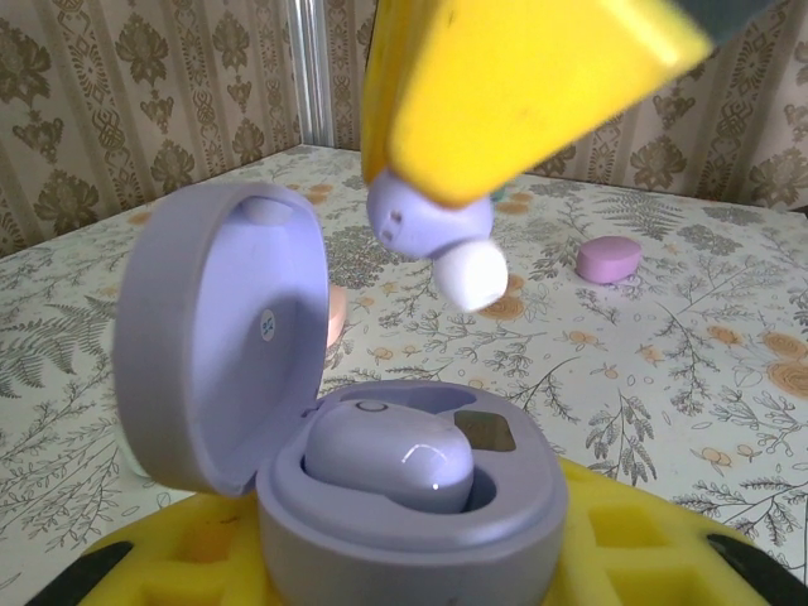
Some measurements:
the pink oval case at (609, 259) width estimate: 2.0 inches
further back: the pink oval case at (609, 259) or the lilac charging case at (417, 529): the pink oval case
